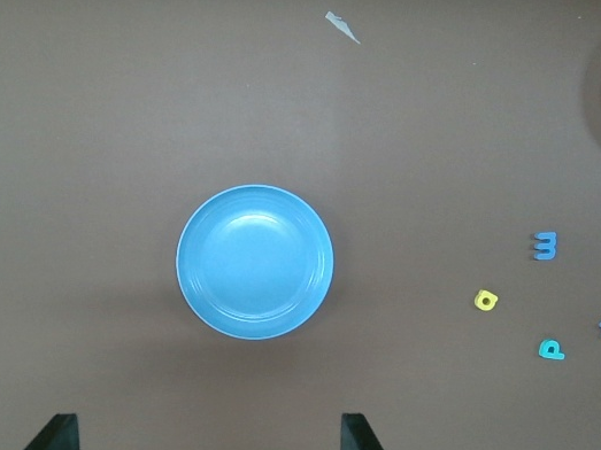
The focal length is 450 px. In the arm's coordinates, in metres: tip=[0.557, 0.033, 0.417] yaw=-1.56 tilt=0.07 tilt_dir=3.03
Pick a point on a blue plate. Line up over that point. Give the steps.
Blue plate: at (254, 250)
Where the gripper would land: (234, 253)
Error right in the picture ≈ 0.026 m
Error up in the picture ≈ 0.003 m
Picture right, in the arm's axes = (cos(yaw), sin(yaw)) = (cos(-1.56), sin(-1.56)) = (0.011, -1.000)
Picture up, in the arm's axes = (-sin(yaw), cos(yaw)) = (1.000, 0.011)
Move = error right × picture right + error up × picture up = 0.026 × (0.011, -1.000) + 0.003 × (1.000, 0.011) = (0.003, -0.026) m
Goal = tip + move = (0.557, 0.033) + (0.003, -0.026) = (0.560, 0.007) m
Length of the move = √(0.003² + (-0.026)²) = 0.026 m
Lined up before the move (within 0.02 m)? 0.026 ≥ 0.02, so no
